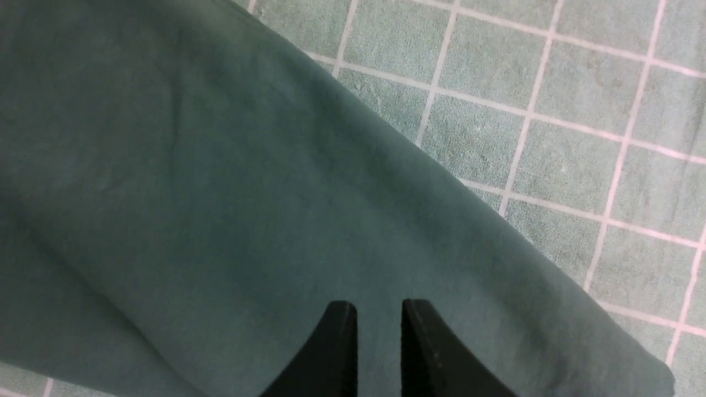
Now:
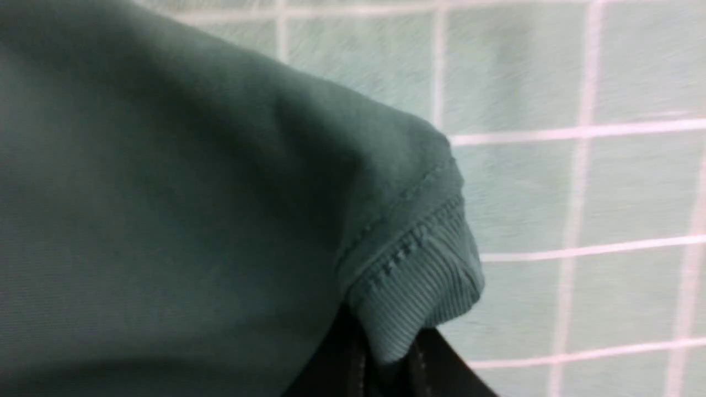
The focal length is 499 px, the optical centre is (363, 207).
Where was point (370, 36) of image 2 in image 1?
[664, 257]
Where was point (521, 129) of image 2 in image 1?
out of view
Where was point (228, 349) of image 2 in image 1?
out of view
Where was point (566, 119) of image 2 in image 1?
out of view
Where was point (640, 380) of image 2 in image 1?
out of view
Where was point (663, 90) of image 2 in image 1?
out of view
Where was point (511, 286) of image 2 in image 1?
out of view
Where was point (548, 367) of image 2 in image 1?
out of view
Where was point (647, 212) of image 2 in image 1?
out of view
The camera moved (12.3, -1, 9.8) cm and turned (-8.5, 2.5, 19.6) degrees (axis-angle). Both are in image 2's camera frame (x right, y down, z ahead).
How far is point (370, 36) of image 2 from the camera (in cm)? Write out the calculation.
In image 1: (664, 257)
Lens distortion: small
Corrected for the turn = (664, 257) rotated by (8.5, -2.5, -19.6) degrees = (625, 85)
Parallax in x = 625 - 370 = 255 px
Pixels from centre = 625 - 363 = 262 px
Depth = (focal length * move right - pixels from centre * move ahead) / parallax = (499 * 12.3 - 262 * 9.8) / 255 = (6137.7 - 2567.6) / 255 = 3570.1 / 255 = 14.0 cm
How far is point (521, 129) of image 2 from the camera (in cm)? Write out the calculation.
In image 1: out of view, so can't triangulate
Depth by eye: about 15.1 cm
